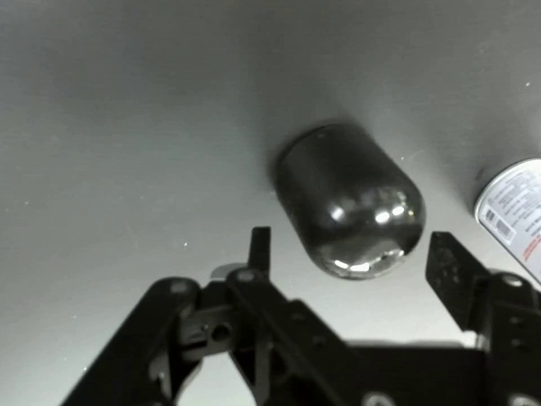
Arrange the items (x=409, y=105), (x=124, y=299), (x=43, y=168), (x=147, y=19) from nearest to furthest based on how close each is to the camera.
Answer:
(x=147, y=19) → (x=43, y=168) → (x=409, y=105) → (x=124, y=299)

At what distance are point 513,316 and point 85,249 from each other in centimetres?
16.8

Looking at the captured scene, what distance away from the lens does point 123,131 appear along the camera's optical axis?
158mm

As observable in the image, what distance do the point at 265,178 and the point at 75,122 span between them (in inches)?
3.19

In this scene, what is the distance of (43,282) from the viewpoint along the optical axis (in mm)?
194

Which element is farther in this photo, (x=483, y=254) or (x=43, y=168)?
(x=483, y=254)

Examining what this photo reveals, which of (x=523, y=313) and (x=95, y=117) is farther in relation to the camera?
(x=95, y=117)

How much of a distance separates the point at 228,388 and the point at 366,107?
0.235 m

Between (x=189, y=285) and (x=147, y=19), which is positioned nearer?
(x=189, y=285)

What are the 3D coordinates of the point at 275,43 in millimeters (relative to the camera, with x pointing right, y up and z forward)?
(2, 59, 152)

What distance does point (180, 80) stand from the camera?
0.497 ft

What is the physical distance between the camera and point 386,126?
192mm

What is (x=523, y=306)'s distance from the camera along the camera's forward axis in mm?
102

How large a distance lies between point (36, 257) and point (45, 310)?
0.037 m

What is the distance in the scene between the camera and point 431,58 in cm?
17.5

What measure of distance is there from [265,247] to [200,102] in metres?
0.062

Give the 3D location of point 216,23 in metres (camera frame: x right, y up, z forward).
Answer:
(-0.018, 0.062, 0.142)

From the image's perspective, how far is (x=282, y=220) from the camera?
21.2 cm

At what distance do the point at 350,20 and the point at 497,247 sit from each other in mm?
213

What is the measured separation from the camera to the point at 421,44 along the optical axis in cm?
16.9

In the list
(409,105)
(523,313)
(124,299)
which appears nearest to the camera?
(523,313)

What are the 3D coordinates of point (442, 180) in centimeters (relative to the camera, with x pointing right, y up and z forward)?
(9.5, 1.3, 22.7)

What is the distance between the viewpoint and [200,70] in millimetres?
151
